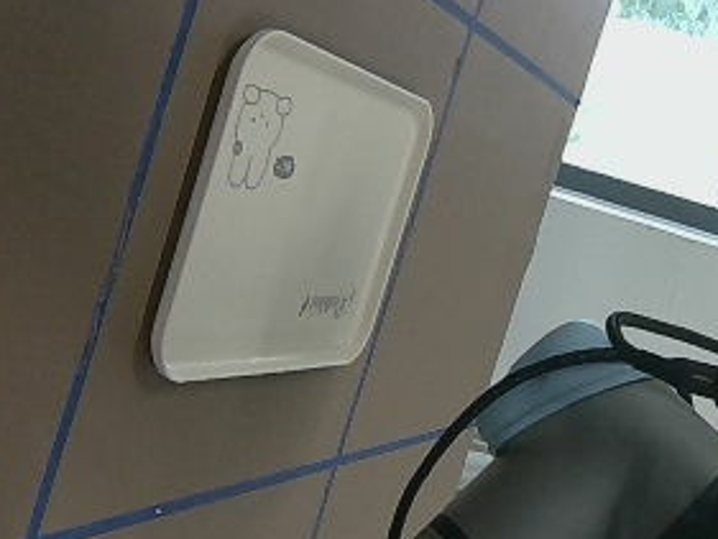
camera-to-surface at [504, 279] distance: 130 cm.
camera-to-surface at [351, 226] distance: 91 cm.
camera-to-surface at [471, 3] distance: 97 cm.
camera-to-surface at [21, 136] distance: 57 cm.
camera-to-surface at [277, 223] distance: 80 cm.
